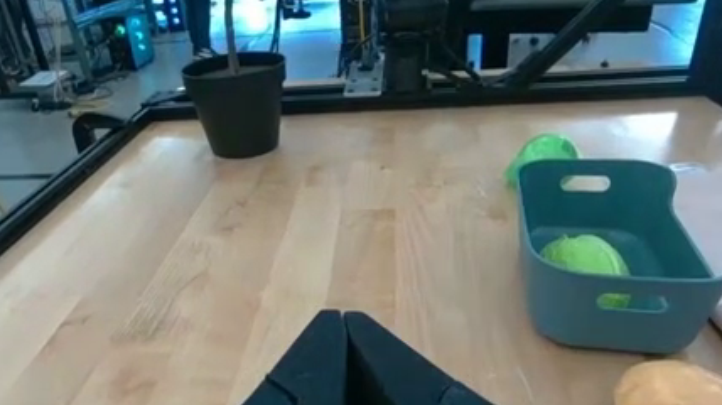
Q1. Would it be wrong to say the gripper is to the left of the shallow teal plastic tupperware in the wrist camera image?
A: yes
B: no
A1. B

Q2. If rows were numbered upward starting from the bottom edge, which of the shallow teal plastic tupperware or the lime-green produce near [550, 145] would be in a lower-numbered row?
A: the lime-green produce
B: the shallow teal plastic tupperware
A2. B

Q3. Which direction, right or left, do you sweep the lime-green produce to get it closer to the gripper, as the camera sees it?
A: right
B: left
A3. B

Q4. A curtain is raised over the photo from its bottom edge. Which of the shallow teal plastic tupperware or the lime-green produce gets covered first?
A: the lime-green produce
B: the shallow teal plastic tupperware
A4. B

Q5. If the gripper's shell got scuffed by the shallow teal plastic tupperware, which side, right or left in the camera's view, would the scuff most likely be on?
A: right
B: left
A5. A

